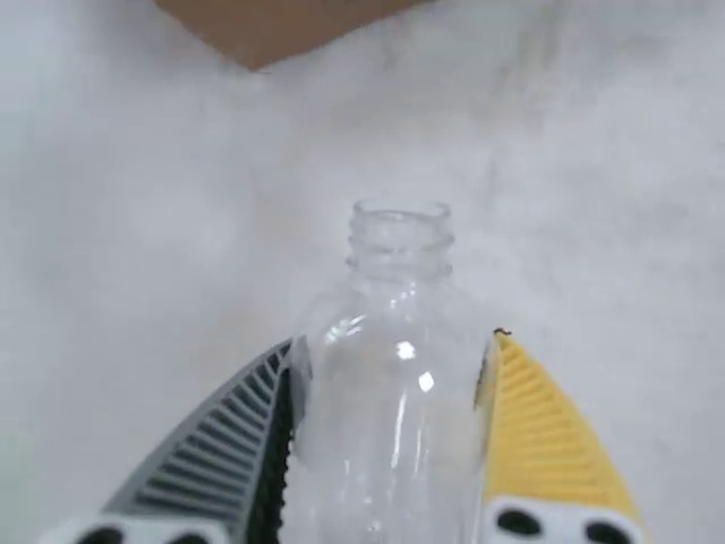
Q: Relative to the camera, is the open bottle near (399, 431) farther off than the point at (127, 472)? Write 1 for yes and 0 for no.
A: 0
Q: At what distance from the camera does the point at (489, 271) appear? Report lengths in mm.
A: About 148 mm.
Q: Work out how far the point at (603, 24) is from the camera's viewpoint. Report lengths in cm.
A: About 13.9 cm.
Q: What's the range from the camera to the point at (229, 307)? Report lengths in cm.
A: About 16.0 cm.
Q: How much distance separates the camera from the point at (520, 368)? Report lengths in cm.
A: About 11.3 cm.
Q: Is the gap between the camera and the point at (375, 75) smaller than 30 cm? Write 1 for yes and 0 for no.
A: 1
